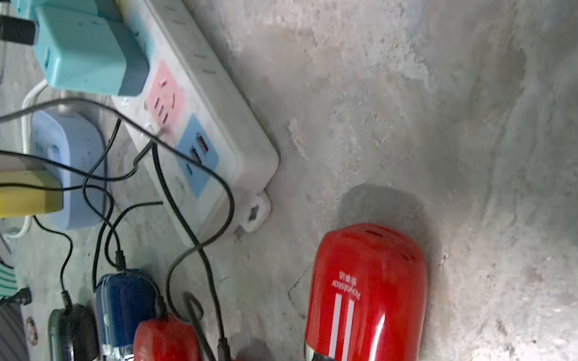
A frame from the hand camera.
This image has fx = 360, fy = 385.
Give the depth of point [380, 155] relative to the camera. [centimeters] About 17.0 cm.
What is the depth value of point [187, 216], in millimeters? About 235 mm.
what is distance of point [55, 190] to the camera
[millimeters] About 363 mm.
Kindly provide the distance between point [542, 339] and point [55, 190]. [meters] About 0.382 m.
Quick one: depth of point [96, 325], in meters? About 0.447 m.
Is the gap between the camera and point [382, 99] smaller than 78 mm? No.
